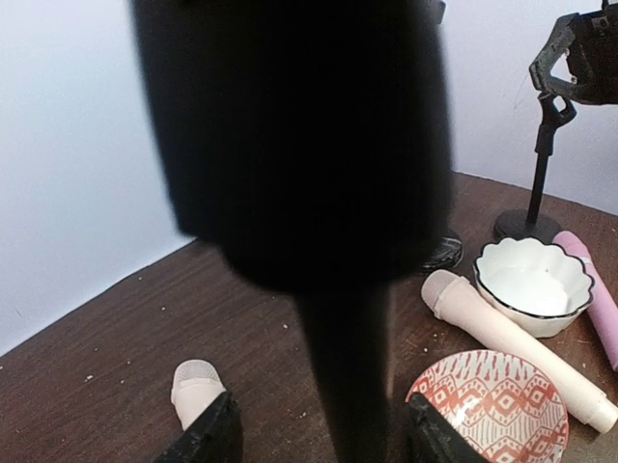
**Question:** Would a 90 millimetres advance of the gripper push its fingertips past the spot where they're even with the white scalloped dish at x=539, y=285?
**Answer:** No.

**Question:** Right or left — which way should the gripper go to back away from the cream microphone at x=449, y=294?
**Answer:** Left.

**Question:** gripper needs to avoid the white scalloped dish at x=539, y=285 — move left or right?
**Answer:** Left.

